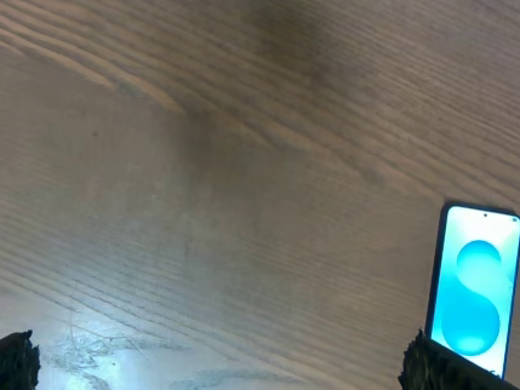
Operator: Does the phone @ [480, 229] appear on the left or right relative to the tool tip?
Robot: Right.
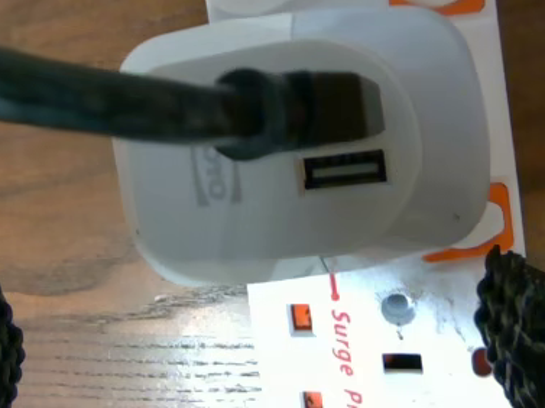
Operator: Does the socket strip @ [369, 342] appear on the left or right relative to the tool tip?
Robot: Right.
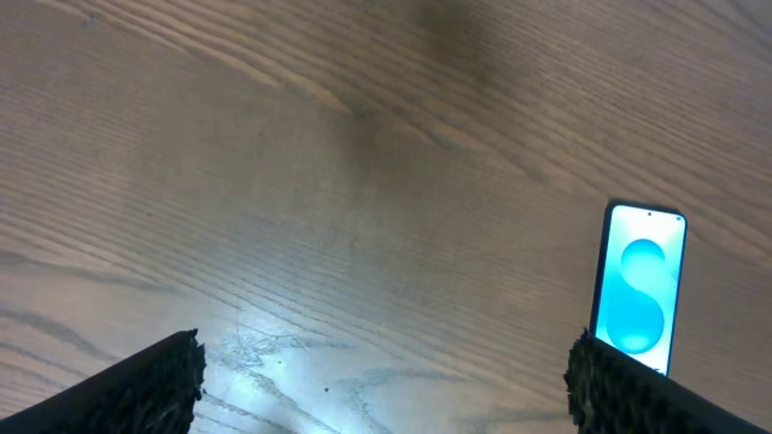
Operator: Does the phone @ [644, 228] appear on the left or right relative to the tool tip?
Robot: Right.
